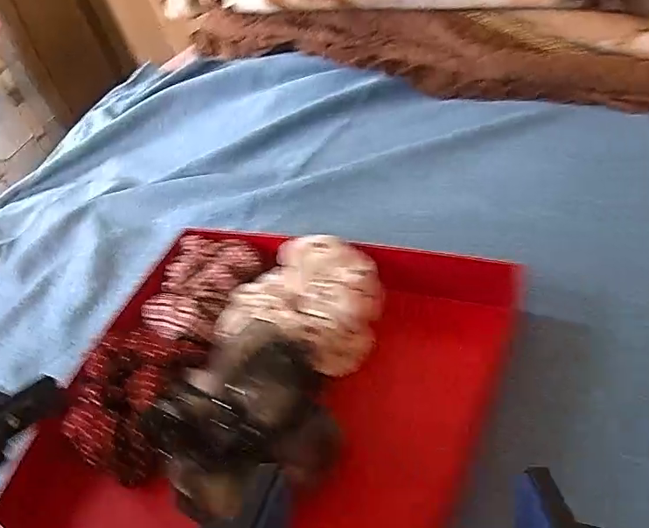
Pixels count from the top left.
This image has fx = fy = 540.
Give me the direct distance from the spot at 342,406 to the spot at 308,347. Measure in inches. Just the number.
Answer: 1.7
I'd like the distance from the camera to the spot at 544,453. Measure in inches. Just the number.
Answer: 8.5
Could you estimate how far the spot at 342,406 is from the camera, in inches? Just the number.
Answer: 10.4
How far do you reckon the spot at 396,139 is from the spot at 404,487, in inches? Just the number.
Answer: 11.8
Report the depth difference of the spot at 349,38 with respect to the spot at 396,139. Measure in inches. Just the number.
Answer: 4.1
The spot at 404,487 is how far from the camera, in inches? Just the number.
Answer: 8.7
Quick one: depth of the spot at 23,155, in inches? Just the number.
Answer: 39.5
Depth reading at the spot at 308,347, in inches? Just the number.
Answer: 9.6
